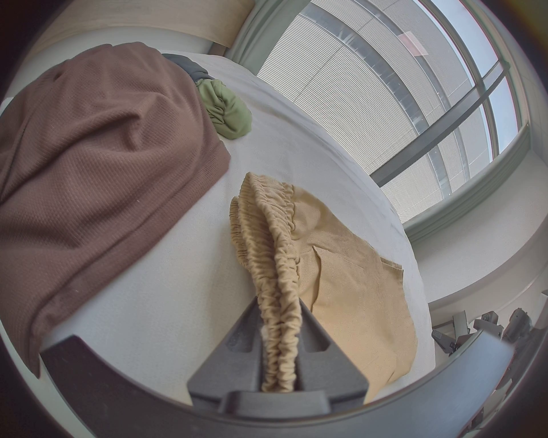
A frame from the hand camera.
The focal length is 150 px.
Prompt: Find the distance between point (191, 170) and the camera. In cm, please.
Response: About 11.8 cm.

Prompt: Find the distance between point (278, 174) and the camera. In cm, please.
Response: About 22.3 cm.

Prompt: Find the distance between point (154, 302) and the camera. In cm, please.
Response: About 7.0 cm.

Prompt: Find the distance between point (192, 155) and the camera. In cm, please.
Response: About 11.9 cm.

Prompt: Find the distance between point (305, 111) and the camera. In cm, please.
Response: About 97.0 cm.

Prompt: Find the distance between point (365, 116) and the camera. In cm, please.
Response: About 90.2 cm.

